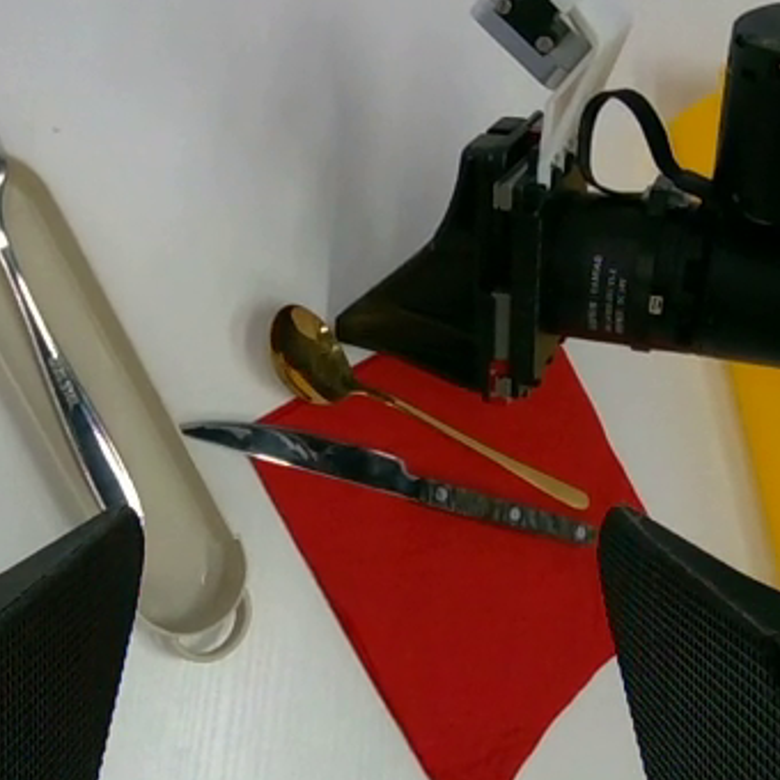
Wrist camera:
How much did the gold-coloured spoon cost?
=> Can't tell from the photo.
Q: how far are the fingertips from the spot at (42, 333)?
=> approximately 22.8 cm
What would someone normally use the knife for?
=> Cutting food.
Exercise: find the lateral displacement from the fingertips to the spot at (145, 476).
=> 8.9 cm to the left
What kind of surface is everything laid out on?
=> Everything is laid out on a plain white surface.
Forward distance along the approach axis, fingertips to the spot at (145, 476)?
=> approximately 12.8 cm
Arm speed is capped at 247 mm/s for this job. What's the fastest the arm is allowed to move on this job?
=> The arm may move at up to 247 mm/s.
